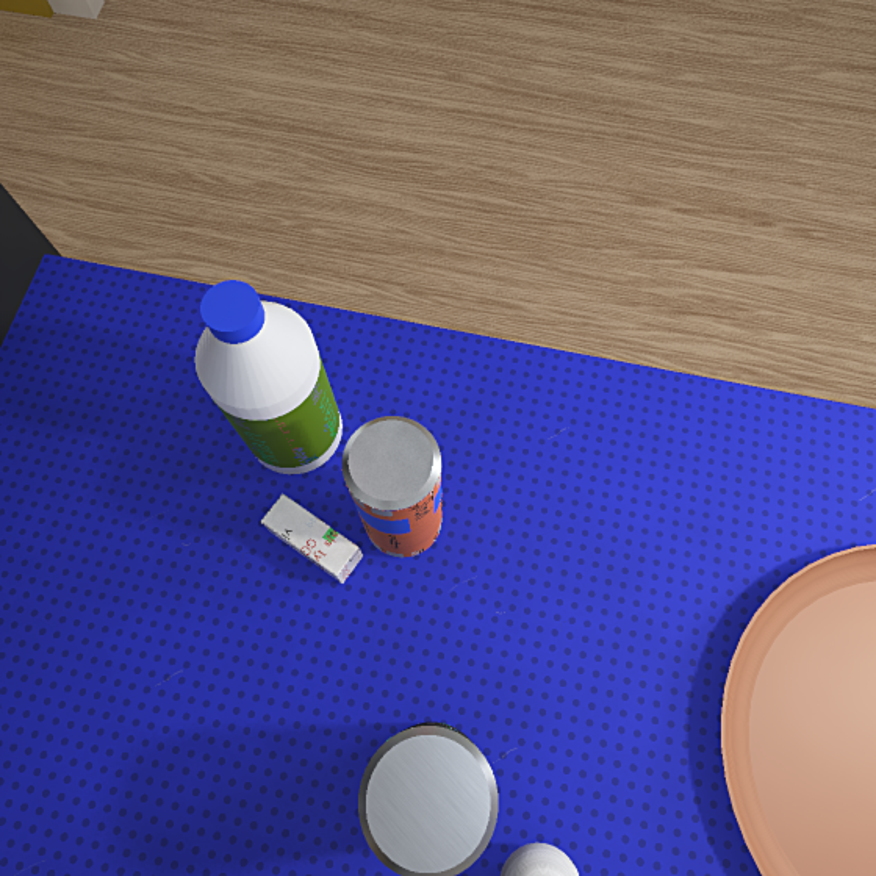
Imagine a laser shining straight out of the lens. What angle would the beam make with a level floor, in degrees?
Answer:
About 70°.
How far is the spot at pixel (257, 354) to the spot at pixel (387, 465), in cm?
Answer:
About 9.1 centimetres.
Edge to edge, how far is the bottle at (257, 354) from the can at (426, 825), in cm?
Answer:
About 18.6 centimetres.
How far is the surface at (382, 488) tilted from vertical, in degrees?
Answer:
About 90°.
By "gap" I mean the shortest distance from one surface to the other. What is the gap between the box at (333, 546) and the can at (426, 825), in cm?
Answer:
About 10.1 centimetres.
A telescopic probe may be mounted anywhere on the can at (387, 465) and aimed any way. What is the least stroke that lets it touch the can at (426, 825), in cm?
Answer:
About 10.5 centimetres.
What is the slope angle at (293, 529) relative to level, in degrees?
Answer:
About 1°.
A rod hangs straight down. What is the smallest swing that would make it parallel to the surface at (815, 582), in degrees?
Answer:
About 62°.
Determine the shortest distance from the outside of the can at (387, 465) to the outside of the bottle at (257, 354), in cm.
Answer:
About 4.5 centimetres.
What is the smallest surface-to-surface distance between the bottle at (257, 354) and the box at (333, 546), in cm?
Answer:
About 2.3 centimetres.
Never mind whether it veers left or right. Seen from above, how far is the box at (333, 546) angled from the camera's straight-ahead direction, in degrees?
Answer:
About 54°.
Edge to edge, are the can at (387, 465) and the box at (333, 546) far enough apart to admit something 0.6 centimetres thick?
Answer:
Yes.
